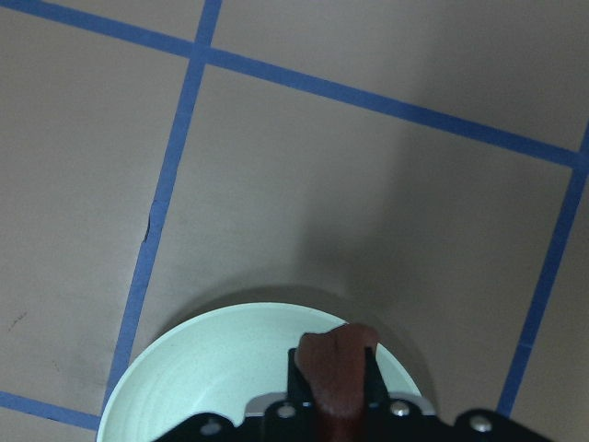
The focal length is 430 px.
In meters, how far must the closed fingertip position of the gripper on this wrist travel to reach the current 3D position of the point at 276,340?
0.104

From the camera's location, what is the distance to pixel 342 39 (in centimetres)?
25.1

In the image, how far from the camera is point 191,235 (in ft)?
0.857

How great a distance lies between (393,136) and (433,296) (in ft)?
0.331

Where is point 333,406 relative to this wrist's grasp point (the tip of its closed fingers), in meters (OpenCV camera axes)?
(-0.001, -0.003, -0.034)

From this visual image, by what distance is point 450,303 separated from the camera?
0.864 feet

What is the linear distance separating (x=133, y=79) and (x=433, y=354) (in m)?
0.248

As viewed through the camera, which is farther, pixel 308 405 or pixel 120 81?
pixel 120 81

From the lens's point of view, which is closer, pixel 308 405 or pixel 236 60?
pixel 308 405

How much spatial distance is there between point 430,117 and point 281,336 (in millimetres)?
160

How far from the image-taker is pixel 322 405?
4.98 inches

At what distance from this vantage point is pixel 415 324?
265 mm

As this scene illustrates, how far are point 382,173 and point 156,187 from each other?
5.40 inches

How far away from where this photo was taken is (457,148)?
0.256m

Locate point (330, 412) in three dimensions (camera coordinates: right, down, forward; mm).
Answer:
(10, 57, 125)

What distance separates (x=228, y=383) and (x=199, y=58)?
0.653 feet

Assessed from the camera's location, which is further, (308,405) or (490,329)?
(490,329)

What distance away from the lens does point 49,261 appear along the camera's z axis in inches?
10.35

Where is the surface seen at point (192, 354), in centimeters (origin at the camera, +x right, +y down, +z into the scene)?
(-6.4, 8.2, 25.9)

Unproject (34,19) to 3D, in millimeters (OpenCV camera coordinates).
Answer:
(-157, -119, 252)

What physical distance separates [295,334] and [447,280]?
0.099 m

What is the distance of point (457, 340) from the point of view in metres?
0.265

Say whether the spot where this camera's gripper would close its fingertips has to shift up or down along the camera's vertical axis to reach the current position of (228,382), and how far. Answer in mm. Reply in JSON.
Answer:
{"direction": "down", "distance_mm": 43}

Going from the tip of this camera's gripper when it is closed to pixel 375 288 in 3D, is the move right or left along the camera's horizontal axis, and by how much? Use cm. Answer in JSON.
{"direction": "right", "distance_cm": 3.5}

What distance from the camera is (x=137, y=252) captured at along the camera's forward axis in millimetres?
262
